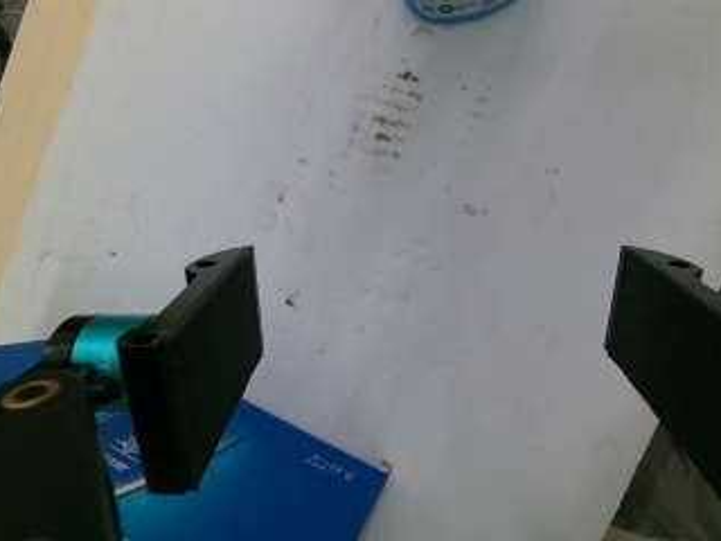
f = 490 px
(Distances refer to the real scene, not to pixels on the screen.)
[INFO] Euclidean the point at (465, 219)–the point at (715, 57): 0.185 m.
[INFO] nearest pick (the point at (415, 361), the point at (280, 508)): The point at (280, 508).
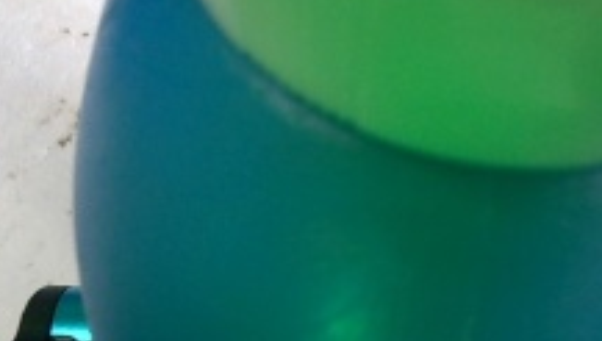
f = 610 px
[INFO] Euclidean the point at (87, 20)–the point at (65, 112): 0.044 m.
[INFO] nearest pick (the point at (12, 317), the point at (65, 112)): The point at (12, 317).
